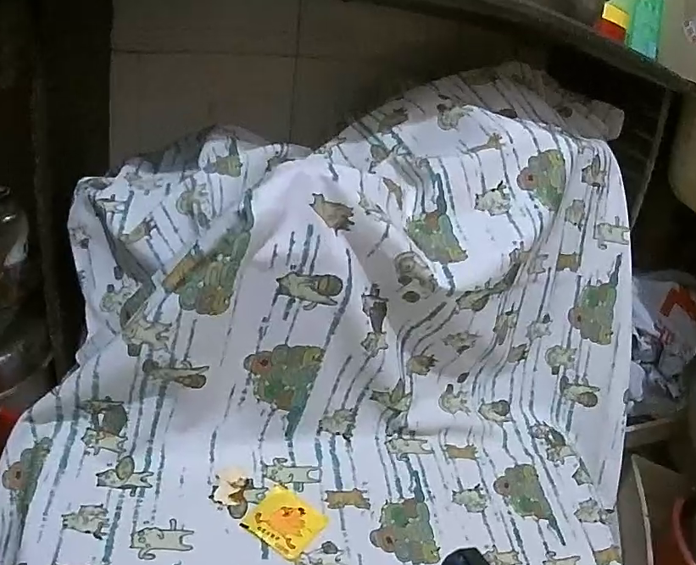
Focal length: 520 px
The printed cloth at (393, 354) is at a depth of 496 millimeters.
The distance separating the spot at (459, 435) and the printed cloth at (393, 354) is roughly 142 millimeters.
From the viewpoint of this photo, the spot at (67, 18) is 515 millimeters away.
